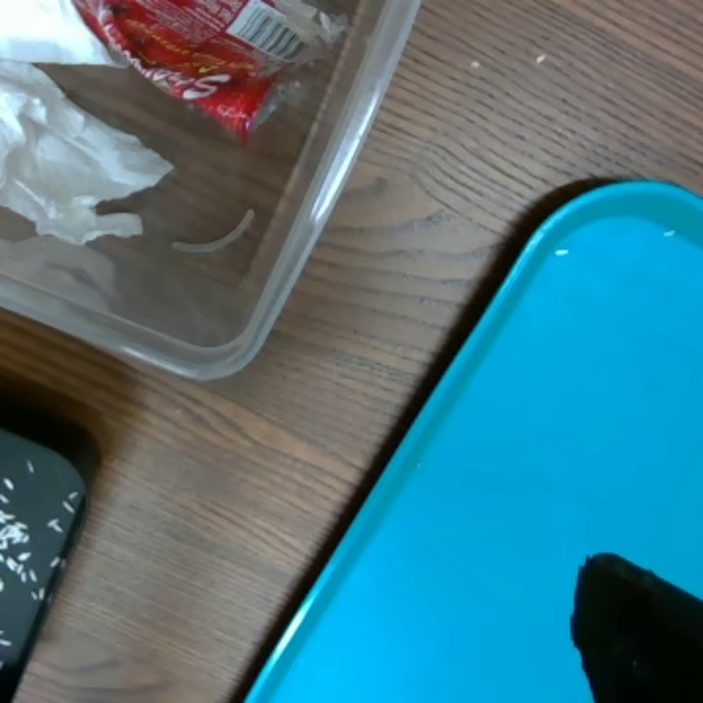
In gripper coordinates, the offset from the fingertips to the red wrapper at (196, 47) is 0.028 meters to the left, 0.070 meters up and 0.177 meters forward.
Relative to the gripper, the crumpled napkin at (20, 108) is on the left.
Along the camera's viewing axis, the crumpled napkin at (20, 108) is 0.224 meters out.
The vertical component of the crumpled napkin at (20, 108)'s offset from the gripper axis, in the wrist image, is 0.051 meters up.
